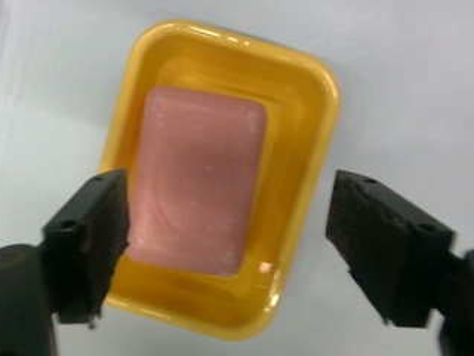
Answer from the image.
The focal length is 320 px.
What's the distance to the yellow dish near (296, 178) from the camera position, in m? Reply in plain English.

The yellow dish near (296, 178) sits 0.14 m from the camera.

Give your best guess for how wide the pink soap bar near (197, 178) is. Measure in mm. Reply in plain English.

The width across the pink soap bar near (197, 178) works out to 51 mm.

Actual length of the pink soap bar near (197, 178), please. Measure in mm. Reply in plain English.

From one end to the other, the pink soap bar near (197, 178) is roughly 74 mm.

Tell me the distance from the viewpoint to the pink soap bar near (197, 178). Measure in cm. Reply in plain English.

The camera sees the pink soap bar near (197, 178) at a depth of 13 cm.

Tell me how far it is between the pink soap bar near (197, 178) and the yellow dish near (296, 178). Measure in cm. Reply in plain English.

The real-world distance between the pink soap bar near (197, 178) and the yellow dish near (296, 178) is approximately 5 cm.

